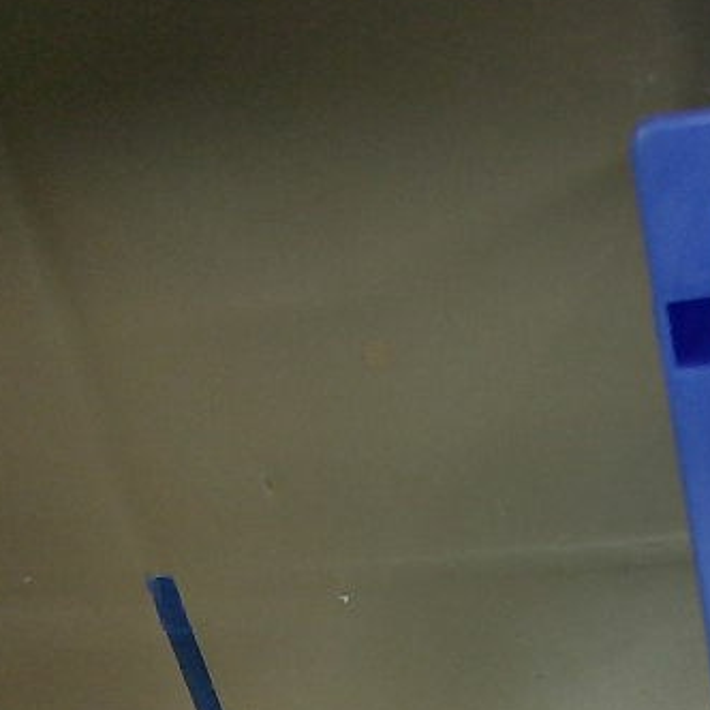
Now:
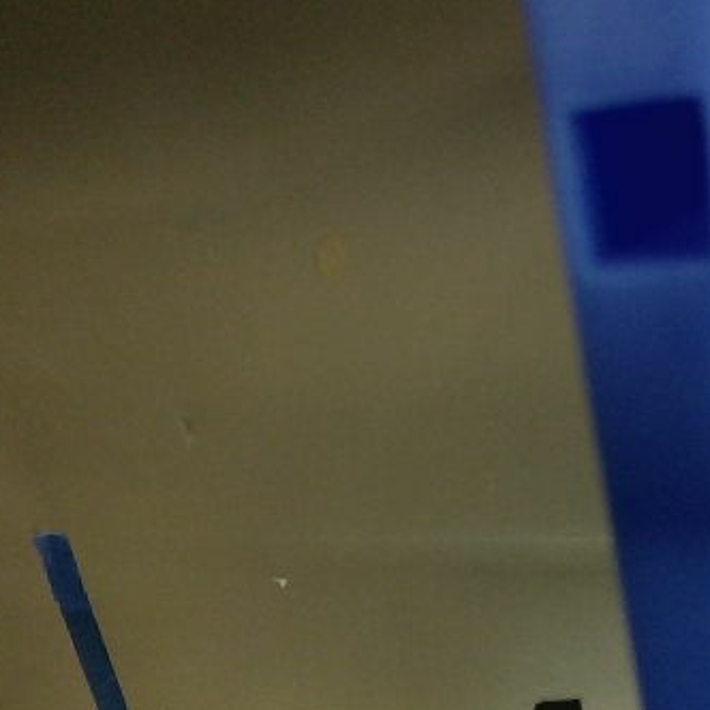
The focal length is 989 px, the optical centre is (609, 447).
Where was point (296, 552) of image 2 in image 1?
[356, 575]
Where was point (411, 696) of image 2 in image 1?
[452, 682]
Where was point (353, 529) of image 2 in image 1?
[401, 553]
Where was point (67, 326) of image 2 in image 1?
[171, 412]
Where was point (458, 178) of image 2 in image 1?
[469, 285]
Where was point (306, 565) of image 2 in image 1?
[365, 584]
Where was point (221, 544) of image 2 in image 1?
[296, 572]
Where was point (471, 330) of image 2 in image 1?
[484, 395]
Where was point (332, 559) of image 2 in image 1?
[385, 577]
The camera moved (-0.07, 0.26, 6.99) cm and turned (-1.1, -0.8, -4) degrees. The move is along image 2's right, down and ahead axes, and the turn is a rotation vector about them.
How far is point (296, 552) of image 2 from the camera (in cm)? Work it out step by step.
Same point in image 1: (356, 575)
Lens distortion: small
Corrected for the turn = (356, 575) rotated by (1.1, 0.8, 4) degrees = (364, 538)
Shift in x = 364 - 296 = 68 px
Pixels from centre = 364 - 609 = -245 px
Depth = (focal length * move right - pixels from centre * move ahead) / shift = (989 * (-0.07) - (-245) * 6.99) / 68 = (-69.23 - (-1712.55)) / 68 = 1643.32 / 68 = 24.2 cm
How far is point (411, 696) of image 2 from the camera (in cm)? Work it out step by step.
Same point in image 1: (452, 682)
Lens distortion: small
Corrected for the turn = (452, 682) rotated by (1.1, 0.8, 4) degrees = (452, 651)
Shift in y = 651 - 696 = -45 px
Pixels from centre = 651 - 447 = 204 px
Depth = (focal length * move down - pixels from centre * move ahead) / shift = (989 * 0.26 - 204 * 6.99) / (-45) = (257.14 - 1425.96) / (-45) = -1168.82 / (-45) = 26.0 cm
